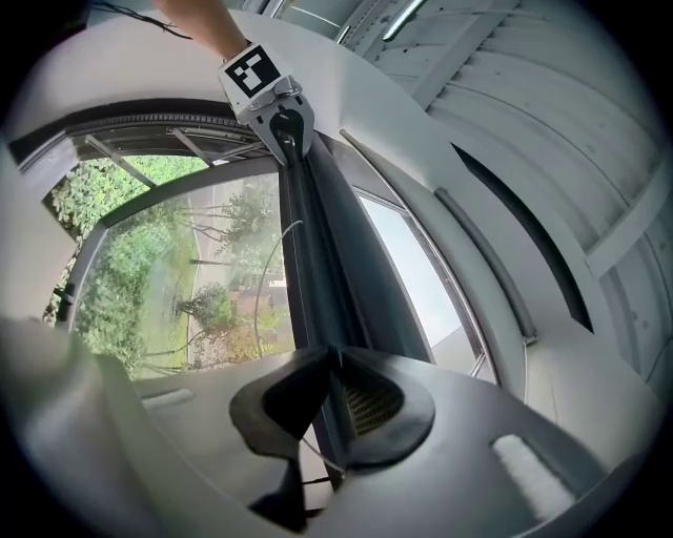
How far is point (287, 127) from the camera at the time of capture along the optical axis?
0.692 feet

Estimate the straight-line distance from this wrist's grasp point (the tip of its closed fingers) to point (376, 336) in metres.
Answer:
0.042

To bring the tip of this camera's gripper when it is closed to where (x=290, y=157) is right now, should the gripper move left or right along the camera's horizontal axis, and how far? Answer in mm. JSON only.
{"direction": "left", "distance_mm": 67}

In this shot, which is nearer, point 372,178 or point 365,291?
point 365,291

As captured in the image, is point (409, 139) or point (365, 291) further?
point (409, 139)

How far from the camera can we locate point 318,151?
26.3cm

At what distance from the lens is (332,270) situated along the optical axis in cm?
14.9

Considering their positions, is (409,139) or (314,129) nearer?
(314,129)

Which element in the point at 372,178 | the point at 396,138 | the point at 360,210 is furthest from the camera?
the point at 372,178

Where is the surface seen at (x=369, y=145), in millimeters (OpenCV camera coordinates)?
(112, -394, 428)

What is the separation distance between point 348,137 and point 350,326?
0.458 m

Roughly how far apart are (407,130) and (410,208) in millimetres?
436

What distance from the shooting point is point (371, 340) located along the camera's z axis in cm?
11.9

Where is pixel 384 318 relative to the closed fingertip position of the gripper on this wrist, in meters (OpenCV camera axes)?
(0.046, -0.014, 0.013)

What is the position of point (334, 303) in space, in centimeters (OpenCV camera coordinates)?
(0.0, 2.8, 13.1)

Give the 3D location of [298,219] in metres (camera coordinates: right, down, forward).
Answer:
(-0.041, -0.057, 0.175)

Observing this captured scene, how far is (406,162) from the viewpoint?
501 millimetres

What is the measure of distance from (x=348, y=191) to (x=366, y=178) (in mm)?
422

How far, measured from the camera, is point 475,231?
507 millimetres

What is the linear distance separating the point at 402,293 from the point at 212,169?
1.762ft

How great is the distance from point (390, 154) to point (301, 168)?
414 mm

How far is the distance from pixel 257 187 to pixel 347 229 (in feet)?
1.087

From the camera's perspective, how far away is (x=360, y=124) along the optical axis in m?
0.365

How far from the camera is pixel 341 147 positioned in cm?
41.9

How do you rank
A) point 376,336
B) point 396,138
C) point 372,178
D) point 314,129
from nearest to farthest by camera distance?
point 376,336, point 314,129, point 396,138, point 372,178

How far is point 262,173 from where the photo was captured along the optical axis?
0.387m
